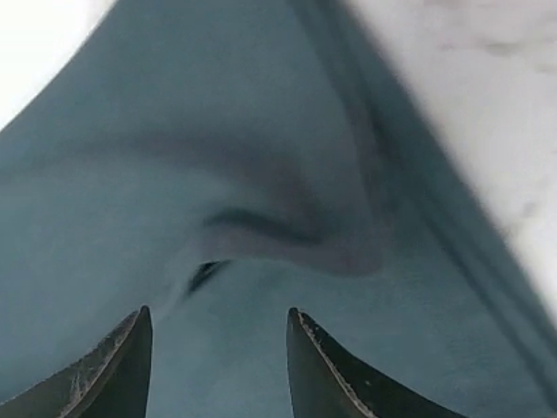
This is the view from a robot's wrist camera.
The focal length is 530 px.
Query: For this image, determine the depth of the point at 209,34. (in mm) A rough figure will do. Digits only.
Result: 192
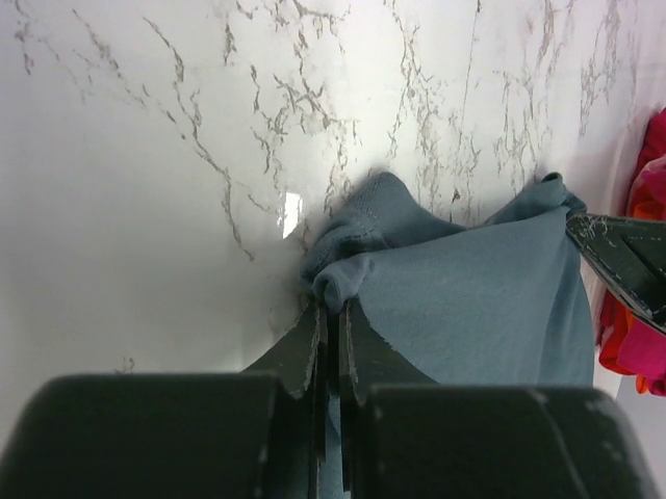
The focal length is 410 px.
Query: For this image, determine the depth of the point at 521,49. (in mm) A rough figure will do. Digits only.
Result: 209
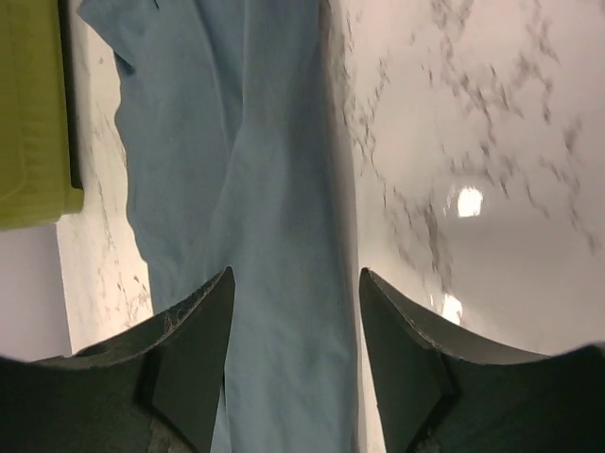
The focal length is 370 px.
Query: For this image, determine the depth of the point at 493,109. (in mm) A rough figure will do. Digits only.
Result: 126
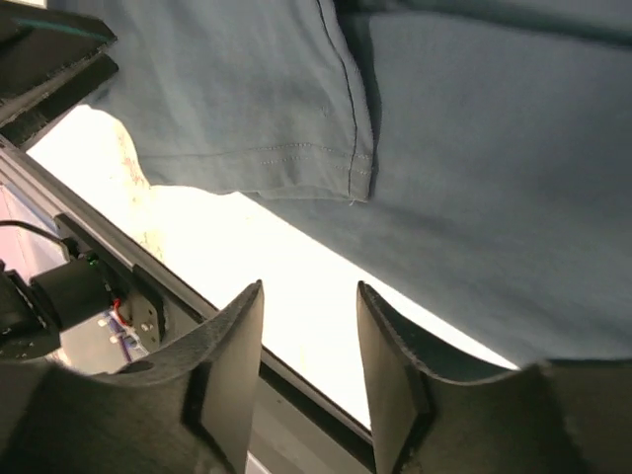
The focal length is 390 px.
Query: For this image, determine the depth of the point at 393,371. (in mm) A rough figure will do. Digits only.
Result: 76
